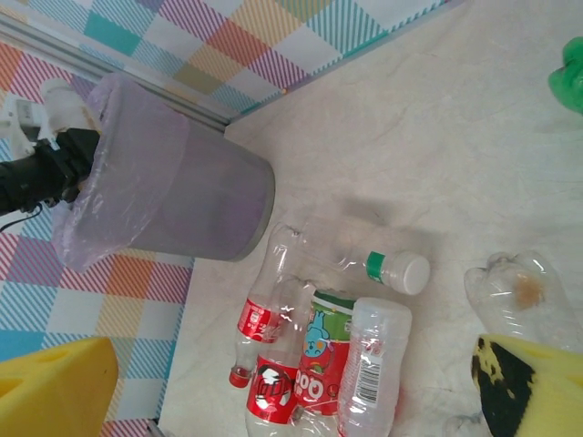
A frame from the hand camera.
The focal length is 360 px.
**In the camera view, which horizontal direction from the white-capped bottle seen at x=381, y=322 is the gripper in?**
left

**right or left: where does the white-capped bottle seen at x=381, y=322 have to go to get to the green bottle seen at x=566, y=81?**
right

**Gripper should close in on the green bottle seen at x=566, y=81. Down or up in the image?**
up

